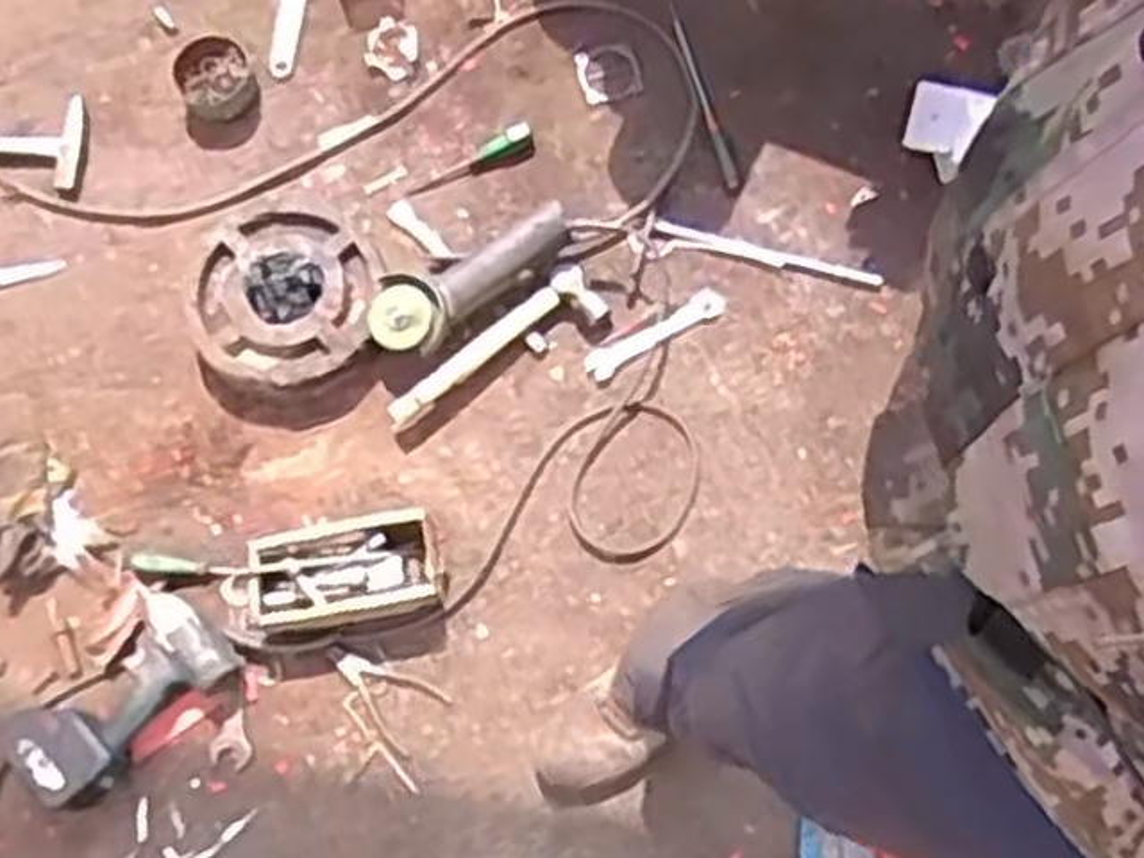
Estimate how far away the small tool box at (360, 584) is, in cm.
144.4
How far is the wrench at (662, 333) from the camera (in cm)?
154.6
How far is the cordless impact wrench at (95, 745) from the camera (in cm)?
141.3
